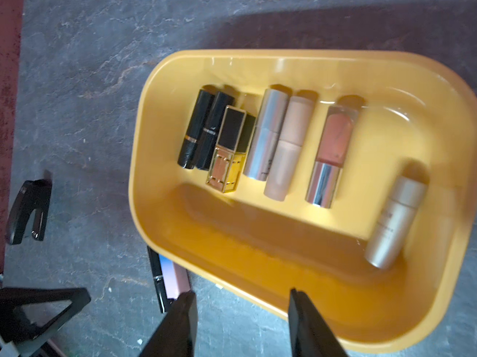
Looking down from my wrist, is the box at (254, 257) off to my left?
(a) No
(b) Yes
a

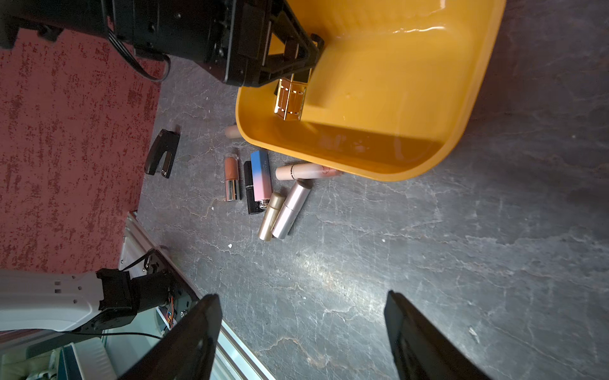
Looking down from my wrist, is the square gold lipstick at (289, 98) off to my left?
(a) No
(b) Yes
b

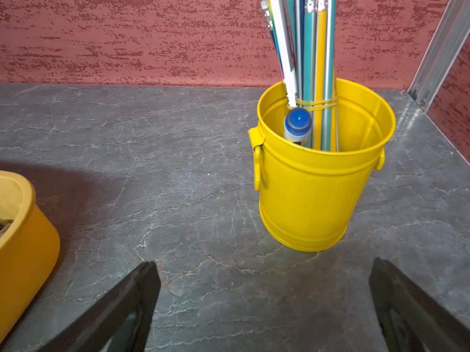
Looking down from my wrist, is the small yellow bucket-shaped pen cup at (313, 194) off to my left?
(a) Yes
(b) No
b

